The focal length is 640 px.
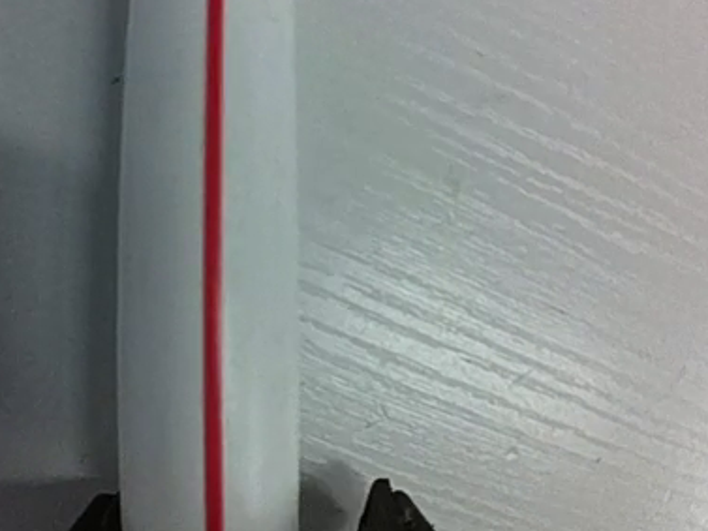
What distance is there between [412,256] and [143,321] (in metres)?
0.046

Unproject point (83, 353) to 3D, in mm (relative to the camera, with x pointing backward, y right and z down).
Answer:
(-96, -43, 15)

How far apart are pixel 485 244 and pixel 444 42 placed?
3.8 centimetres

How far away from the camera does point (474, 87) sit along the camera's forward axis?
4.48 inches

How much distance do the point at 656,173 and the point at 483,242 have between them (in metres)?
0.044

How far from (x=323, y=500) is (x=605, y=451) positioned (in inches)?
2.19

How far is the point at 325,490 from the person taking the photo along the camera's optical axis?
104 millimetres

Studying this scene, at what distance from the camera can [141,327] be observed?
88 mm

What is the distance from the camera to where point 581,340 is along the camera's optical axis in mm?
116

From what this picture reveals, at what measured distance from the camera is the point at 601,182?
0.391 feet

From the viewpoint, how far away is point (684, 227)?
0.406 ft

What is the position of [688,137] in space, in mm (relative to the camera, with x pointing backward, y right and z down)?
(-125, 74, -25)

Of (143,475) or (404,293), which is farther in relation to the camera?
(404,293)

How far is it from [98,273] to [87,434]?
2.7 cm

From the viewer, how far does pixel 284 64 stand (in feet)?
0.330

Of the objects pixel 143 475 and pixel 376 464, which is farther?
pixel 376 464

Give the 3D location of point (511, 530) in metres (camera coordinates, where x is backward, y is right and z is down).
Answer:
(-0.112, 0.030, 0.050)

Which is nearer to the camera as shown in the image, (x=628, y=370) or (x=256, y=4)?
(x=256, y=4)

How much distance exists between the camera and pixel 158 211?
0.090m

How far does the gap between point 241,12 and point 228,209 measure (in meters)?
0.032

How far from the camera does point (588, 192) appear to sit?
118 mm
